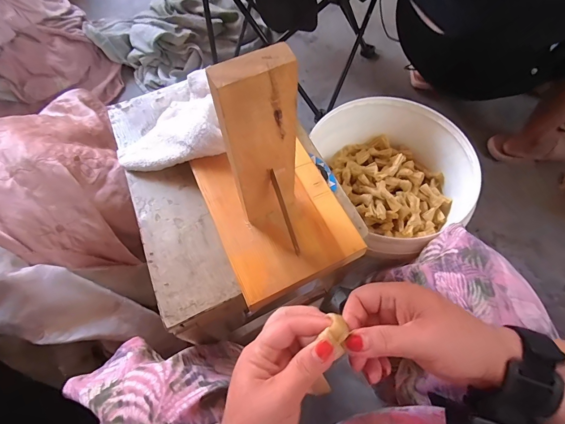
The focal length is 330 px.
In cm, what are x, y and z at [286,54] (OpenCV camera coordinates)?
(0.2, -10.3, 21.5)

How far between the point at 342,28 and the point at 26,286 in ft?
4.014

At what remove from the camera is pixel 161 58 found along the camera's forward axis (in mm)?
1106

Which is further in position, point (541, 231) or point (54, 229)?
point (541, 231)

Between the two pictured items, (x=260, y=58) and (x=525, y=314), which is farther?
(x=525, y=314)

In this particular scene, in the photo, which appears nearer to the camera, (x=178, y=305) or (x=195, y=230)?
(x=178, y=305)

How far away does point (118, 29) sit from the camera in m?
1.138

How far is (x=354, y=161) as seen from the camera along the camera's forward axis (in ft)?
2.251

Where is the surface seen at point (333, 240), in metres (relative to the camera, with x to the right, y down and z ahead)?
(0.055, 0.030, 0.359)

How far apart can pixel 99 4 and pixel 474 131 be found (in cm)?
146.7

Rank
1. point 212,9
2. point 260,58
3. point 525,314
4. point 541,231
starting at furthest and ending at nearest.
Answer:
point 212,9 → point 541,231 → point 525,314 → point 260,58

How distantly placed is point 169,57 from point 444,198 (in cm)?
97.3

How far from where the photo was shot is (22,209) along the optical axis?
0.468m

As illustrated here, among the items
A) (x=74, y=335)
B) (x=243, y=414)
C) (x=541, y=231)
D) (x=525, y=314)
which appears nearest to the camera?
(x=243, y=414)

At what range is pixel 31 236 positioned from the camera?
465 mm

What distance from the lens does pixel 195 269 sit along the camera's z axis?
14.81 inches

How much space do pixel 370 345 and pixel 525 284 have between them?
0.221 meters

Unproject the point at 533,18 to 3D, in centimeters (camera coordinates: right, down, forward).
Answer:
(48.4, -37.4, 63.8)

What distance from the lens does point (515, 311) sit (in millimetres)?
333

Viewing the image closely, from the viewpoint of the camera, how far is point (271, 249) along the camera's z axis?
1.169ft

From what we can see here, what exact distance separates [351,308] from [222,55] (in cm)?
102.2

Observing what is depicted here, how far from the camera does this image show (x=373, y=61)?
1.166 m

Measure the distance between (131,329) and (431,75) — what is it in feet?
2.875
